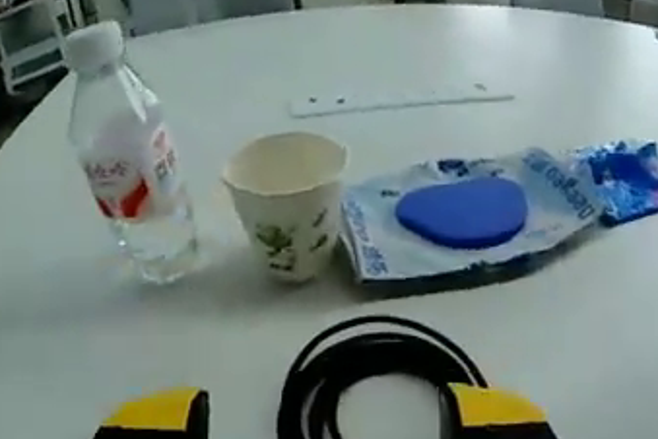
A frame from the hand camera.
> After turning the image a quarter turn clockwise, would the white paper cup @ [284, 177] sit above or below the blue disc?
Above
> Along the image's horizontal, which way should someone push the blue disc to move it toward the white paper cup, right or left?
Left
